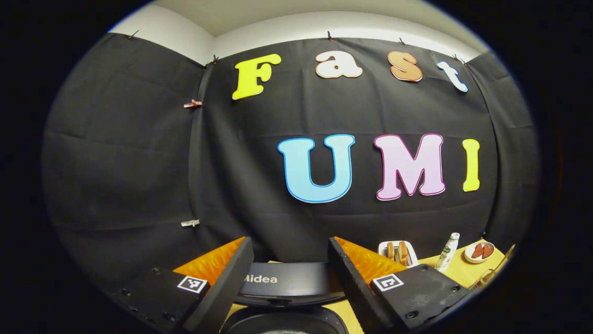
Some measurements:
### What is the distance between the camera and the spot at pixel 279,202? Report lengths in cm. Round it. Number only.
72

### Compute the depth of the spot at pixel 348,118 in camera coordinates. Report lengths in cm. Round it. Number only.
68

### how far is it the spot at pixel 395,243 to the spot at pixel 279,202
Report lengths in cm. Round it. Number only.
52

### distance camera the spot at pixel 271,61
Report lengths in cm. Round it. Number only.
75

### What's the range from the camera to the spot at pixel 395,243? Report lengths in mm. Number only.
449

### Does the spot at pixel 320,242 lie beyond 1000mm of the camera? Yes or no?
no

